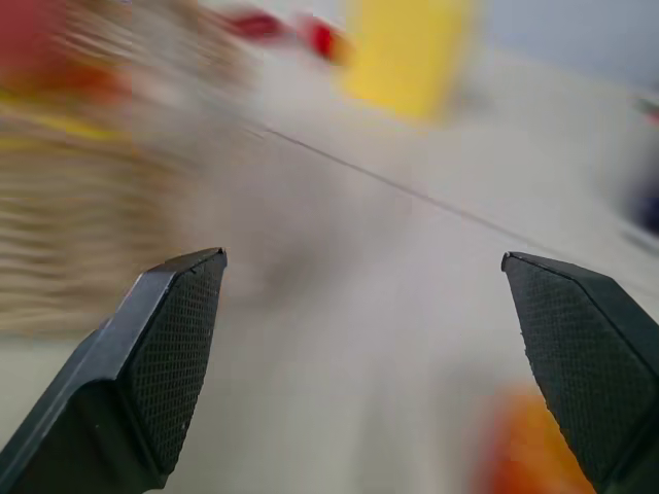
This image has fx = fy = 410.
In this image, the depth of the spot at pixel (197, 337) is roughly 8.1 centimeters.
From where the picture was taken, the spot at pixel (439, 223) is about 27.4 centimeters away.
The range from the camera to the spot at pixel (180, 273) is 7.6 centimeters.
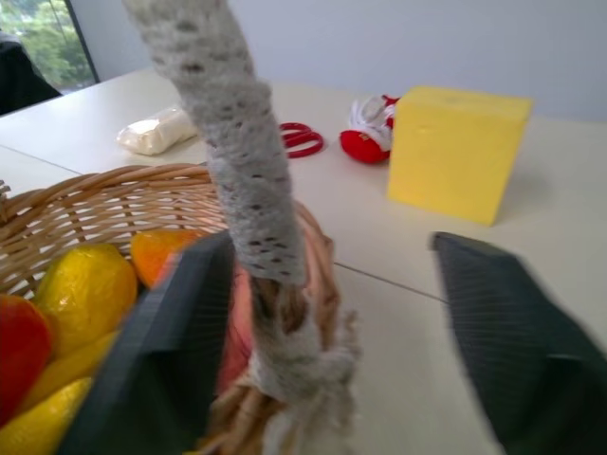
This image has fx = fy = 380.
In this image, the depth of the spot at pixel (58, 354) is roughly 19.3 centimeters.
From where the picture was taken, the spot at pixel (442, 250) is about 9.7 centimeters away.
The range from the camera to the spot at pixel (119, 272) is 22.5 centimeters.
